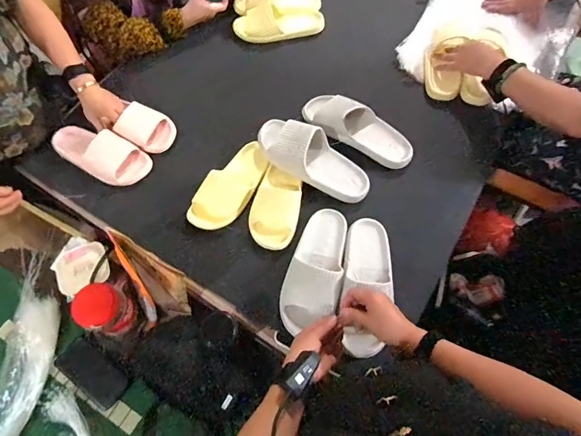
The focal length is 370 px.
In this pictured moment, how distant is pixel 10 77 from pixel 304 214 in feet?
2.24

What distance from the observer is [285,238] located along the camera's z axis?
0.79 m

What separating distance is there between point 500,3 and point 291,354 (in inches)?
44.19

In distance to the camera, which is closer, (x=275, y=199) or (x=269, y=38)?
(x=275, y=199)

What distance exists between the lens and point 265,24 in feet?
3.35

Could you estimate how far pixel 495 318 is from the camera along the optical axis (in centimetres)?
96.1

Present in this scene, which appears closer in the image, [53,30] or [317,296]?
[317,296]

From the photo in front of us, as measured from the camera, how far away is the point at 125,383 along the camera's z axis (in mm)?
781

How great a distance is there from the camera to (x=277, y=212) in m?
0.82

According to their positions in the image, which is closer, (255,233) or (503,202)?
(255,233)

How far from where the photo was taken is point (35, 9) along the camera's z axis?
2.618ft

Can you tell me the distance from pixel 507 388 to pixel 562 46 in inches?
37.80

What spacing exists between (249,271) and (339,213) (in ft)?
0.77

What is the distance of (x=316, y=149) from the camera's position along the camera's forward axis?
2.767 feet

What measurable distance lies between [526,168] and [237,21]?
922mm

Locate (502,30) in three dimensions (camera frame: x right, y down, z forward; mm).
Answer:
(567, -501, 1002)

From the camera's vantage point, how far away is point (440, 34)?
3.231 feet

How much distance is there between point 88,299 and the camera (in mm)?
737

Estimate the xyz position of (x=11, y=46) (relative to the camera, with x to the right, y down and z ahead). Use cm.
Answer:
(-59.0, -36.3, 79.3)

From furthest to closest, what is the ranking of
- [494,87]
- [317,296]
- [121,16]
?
[121,16] > [494,87] > [317,296]

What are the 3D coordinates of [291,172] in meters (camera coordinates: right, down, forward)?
(0.002, -0.104, 0.848)

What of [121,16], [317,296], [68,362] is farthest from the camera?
[121,16]

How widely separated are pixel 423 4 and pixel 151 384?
1.18m
